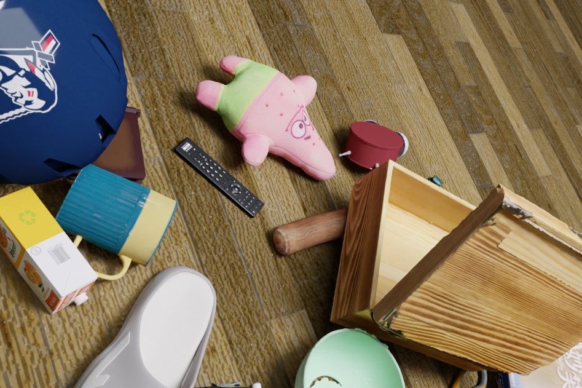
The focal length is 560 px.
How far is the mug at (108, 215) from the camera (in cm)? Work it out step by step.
Opposite edges: (62, 202), (158, 248)
Real span ≈ 11.8 cm
Span in pixels = √((158 - 62)² + (248 - 202)²) = 106 px
Distance = focal length × real span / span in pixels = 560 × 11.8 / 106 = 62.3 cm
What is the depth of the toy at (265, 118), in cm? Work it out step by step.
Opposite edges: (198, 83), (334, 175)
Real span ≈ 24.2 cm
Span in pixels = √((334 - 198)² + (175 - 83)²) = 164 px
Distance = focal length × real span / span in pixels = 560 × 24.2 / 164 = 82.6 cm
